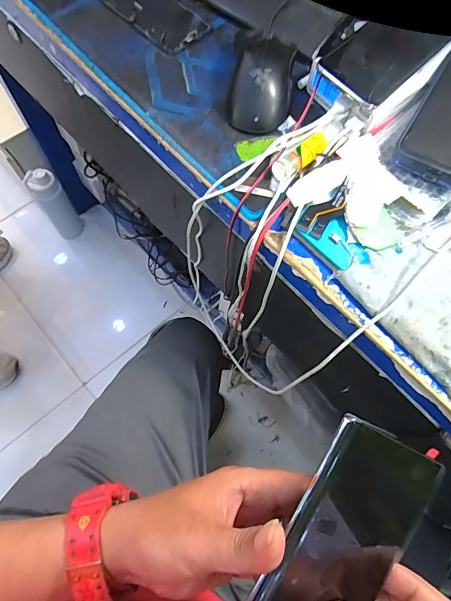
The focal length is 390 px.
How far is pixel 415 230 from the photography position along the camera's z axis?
1.149 ft

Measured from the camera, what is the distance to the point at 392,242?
34.8 centimetres

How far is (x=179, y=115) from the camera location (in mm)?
402

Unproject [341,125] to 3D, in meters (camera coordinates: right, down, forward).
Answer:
(0.115, -0.173, 0.382)

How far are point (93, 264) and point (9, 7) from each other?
30.89 inches

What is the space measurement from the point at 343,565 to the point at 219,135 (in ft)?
1.27

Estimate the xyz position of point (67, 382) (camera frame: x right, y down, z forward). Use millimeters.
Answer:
(-443, 228, 1078)

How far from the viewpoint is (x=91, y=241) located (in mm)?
1249

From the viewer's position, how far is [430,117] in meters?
0.35

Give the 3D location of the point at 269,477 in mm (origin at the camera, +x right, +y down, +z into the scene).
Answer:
(29, 117, 254)

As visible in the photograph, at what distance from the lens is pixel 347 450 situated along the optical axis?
20.7cm

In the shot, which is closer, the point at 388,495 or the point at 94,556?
the point at 388,495

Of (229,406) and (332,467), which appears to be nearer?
(332,467)

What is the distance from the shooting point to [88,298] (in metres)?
1.18

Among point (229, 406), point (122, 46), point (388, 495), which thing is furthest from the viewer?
point (229, 406)

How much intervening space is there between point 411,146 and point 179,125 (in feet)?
0.74

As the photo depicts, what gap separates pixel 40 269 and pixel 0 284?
0.12m

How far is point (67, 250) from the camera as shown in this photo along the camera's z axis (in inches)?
48.71

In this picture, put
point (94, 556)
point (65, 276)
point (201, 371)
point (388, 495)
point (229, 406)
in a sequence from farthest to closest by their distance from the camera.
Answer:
point (65, 276), point (229, 406), point (201, 371), point (94, 556), point (388, 495)

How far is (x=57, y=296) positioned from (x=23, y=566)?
1.04 m

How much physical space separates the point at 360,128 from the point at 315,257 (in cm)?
14.3

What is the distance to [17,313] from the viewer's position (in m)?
1.16

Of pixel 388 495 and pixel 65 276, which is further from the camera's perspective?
pixel 65 276
